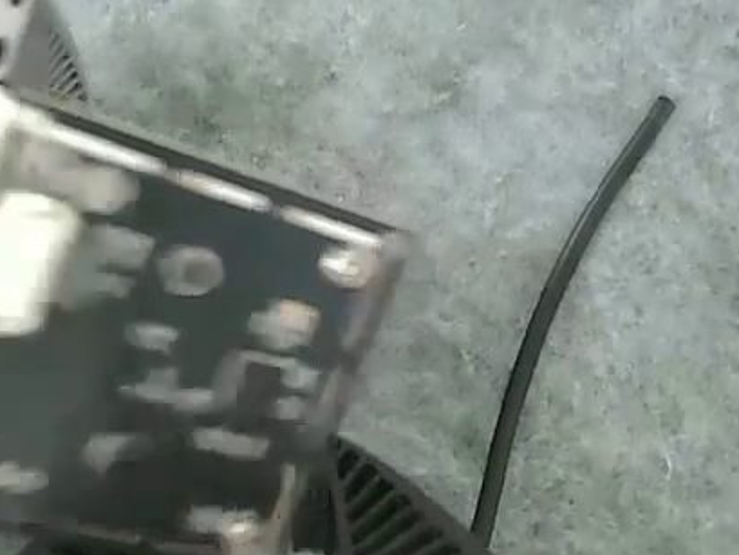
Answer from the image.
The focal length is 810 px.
[request] The surface at (320, 317) to the surface at (33, 253), how far in millimetres? No need to be exact. Don't use digits.
[reply] thirty-three millimetres
[request] Need depth of the surface at (613, 548) from the camera. [millimetres] No need to be exact. Don't use digits.
[reply] two hundred ten millimetres
[request] How much is the distance from the surface at (315, 237) to the surface at (197, 282) in millimetres? No need to be exact. Don't use digits.
[reply] fourteen millimetres
